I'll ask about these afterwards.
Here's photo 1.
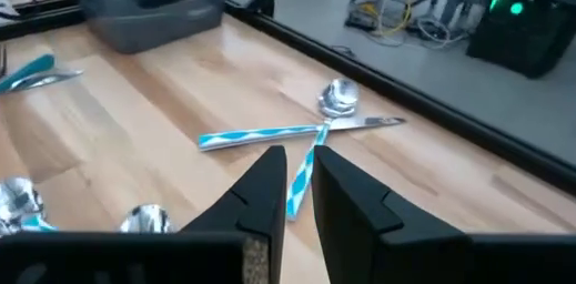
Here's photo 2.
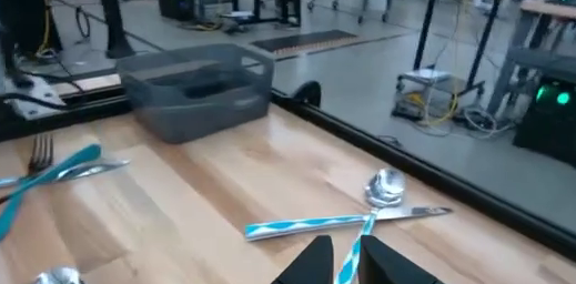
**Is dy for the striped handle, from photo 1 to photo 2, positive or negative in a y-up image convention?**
Negative.

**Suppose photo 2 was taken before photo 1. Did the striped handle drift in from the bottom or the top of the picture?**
The bottom.

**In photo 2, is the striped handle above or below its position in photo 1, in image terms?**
Below.

